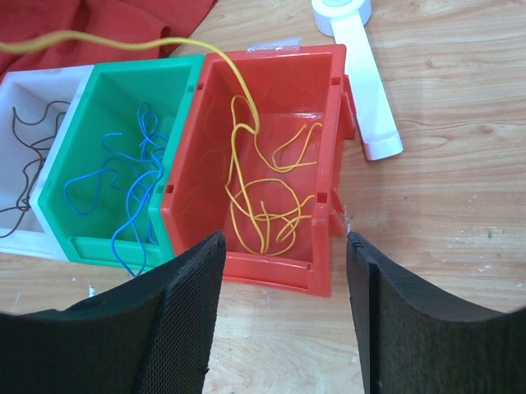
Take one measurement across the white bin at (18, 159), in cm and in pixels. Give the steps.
Physical size ≈ 18.4 cm
Endpoints: (6, 252), (30, 70)
Size in the image = sqrt((30 - 6)^2 + (252 - 70)^2) = 184 px
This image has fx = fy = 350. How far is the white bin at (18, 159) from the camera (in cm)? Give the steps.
Depth = focal length * physical size / size in the image = 350 * 18.4 / 184 = 35.0 cm
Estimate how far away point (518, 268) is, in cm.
24.7
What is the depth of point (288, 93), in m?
0.31
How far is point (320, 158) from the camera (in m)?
0.23
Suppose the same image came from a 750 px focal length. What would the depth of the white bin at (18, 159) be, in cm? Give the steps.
Depth = focal length * physical size / size in the image = 750 * 18.4 / 184 = 75.0 cm
